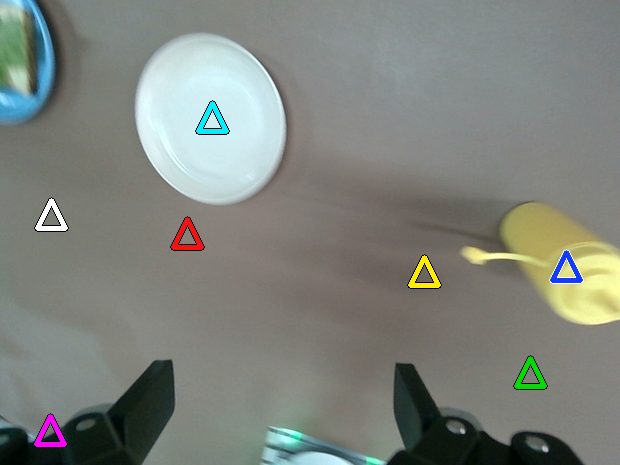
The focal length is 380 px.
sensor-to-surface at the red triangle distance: 55.0 cm.
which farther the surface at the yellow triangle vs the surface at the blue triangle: The surface at the yellow triangle.
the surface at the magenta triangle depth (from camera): 77.8 cm.
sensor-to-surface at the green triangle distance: 50.0 cm.
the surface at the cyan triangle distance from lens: 48.0 cm.
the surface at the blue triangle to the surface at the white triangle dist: 68.9 cm.
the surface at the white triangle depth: 59.5 cm.
